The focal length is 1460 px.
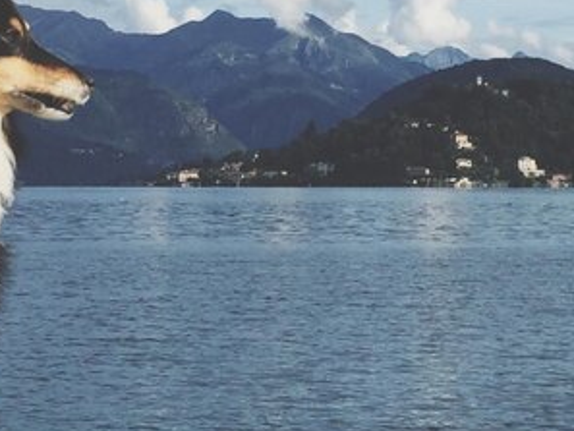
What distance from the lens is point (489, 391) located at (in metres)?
36.6

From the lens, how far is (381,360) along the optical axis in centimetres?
4218

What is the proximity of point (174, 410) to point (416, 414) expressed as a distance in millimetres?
5330

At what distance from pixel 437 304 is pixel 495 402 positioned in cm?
2633

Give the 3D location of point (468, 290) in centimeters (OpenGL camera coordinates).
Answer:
(841, -348, -6836)

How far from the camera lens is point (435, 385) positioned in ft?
122

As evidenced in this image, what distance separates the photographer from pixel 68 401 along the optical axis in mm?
33425

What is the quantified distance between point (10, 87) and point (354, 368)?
3462 centimetres

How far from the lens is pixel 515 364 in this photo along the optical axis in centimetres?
4190

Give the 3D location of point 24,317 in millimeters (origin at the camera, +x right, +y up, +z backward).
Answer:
(-9617, -3747, -53433)

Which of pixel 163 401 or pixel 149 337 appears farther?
pixel 149 337

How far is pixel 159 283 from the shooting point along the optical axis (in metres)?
71.8

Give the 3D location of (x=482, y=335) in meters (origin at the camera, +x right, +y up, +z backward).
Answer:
(6.50, -3.98, -49.31)

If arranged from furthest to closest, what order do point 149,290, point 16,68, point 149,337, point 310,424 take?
point 149,290
point 149,337
point 310,424
point 16,68

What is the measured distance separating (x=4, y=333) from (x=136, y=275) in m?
29.4

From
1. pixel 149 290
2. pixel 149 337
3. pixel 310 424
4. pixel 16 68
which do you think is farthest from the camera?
pixel 149 290

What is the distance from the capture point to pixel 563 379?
3868 cm

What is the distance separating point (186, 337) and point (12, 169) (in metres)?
41.7

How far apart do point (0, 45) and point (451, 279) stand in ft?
232

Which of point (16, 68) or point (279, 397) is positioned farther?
point (279, 397)

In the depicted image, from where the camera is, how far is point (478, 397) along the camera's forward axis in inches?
1398

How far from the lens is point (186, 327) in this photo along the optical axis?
167 feet

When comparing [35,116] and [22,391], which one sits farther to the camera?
[22,391]
